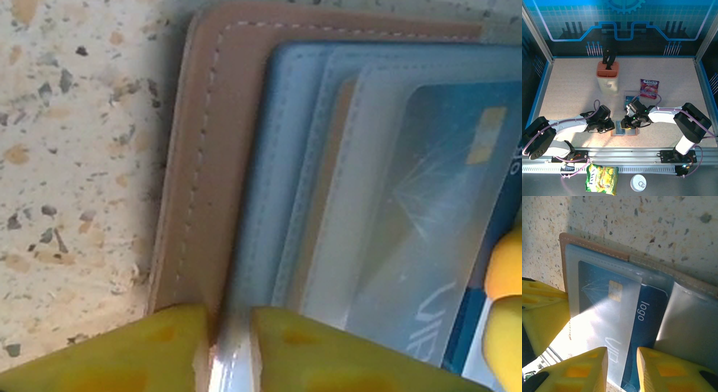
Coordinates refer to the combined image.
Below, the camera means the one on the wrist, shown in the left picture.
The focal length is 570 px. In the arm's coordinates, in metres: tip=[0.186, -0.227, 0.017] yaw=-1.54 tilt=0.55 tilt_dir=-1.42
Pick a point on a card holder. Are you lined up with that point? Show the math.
Card holder: at (213, 144)
Going straight down, the gripper lands at: (228, 336)
Gap right in the image ≈ -0.001 m
Gap up in the image ≈ 0.035 m
Image right, in the arm's axes = (cos(yaw), sin(yaw)) = (cos(-1.54), sin(-1.54)) = (0.031, -1.000)
Image up, in the arm's axes = (-sin(yaw), cos(yaw)) = (1.000, 0.031)
Move = gap right * image right + gap up * image up = -0.001 * (0.031, -1.000) + 0.035 * (1.000, 0.031) = (0.035, 0.002) m
Goal = tip + move = (0.186, -0.227) + (0.035, 0.002) = (0.221, -0.225) m
Distance to move = sqrt(0.035^2 + 0.002^2) = 0.035 m
Lined up (within 0.02 m)? 0.035 >= 0.02, so no
